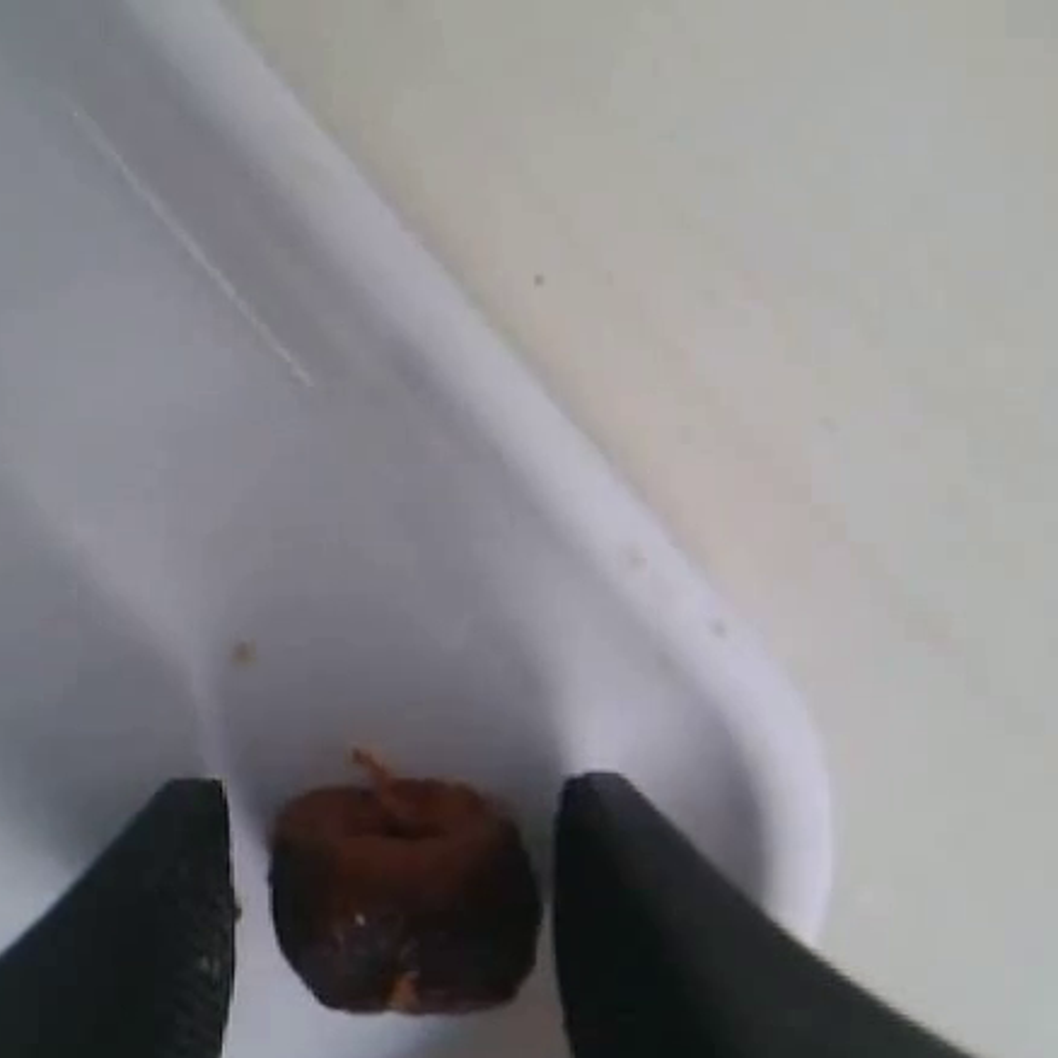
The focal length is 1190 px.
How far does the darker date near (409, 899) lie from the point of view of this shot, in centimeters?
The range from the camera to the darker date near (409, 899) is 10.9 centimeters.
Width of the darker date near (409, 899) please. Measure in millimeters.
The real-world width of the darker date near (409, 899) is close to 26 millimeters.
